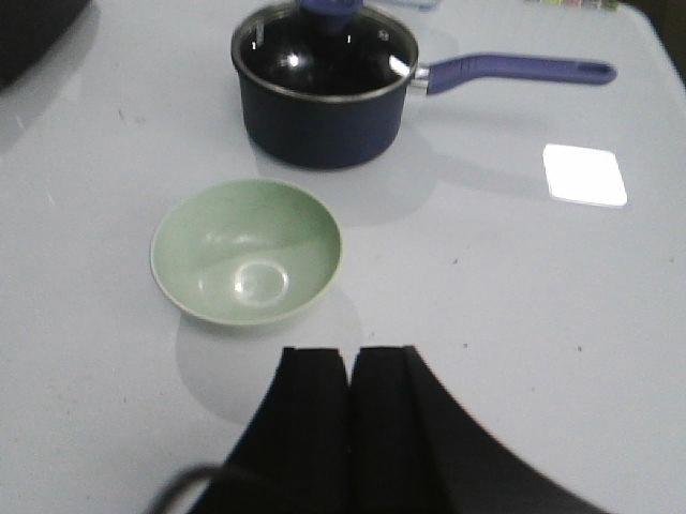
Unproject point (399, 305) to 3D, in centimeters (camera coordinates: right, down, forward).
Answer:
(4.8, 4.9, 42.0)

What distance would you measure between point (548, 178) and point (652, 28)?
1.260 ft

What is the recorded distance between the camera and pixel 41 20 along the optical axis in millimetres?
560

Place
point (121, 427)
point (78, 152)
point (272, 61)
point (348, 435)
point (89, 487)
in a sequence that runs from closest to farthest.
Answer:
point (348, 435) < point (89, 487) < point (121, 427) < point (272, 61) < point (78, 152)

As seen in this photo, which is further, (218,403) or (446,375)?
(446,375)

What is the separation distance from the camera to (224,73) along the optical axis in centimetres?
58.7

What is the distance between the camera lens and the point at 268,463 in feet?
0.254

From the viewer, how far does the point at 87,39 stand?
1.985 ft

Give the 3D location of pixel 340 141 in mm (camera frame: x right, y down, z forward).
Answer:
(1, -93, 476)

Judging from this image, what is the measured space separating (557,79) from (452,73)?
92mm

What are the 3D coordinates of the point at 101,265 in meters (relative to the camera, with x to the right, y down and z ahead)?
(-0.190, 0.016, 0.423)

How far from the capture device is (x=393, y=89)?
45.6 cm

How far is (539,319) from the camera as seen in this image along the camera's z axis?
0.421 m

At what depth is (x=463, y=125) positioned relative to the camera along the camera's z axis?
564mm

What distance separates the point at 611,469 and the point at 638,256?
19.9 cm

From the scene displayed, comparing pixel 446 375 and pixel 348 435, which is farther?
pixel 446 375

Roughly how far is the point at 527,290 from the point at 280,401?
0.382 m

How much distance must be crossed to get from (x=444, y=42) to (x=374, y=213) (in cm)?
31.0

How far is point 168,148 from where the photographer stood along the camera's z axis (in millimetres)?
509

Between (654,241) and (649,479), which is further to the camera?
(654,241)

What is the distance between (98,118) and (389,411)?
52.1 centimetres

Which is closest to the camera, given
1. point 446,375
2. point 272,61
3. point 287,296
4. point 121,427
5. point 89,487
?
point 89,487

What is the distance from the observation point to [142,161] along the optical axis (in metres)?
0.495
